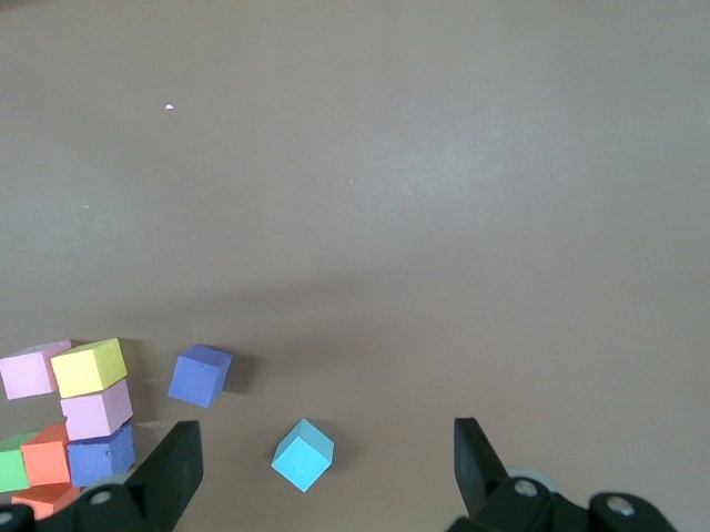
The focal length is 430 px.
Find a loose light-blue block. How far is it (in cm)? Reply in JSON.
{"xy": [303, 456], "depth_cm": 58.7}
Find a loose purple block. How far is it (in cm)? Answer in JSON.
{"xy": [200, 376], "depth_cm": 57.6}
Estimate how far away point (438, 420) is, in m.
0.64
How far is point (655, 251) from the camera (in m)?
0.60
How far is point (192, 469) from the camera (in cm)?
14.3
